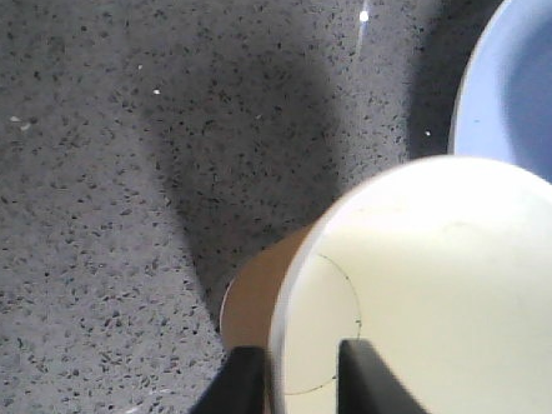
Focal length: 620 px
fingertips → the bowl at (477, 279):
7.8 cm
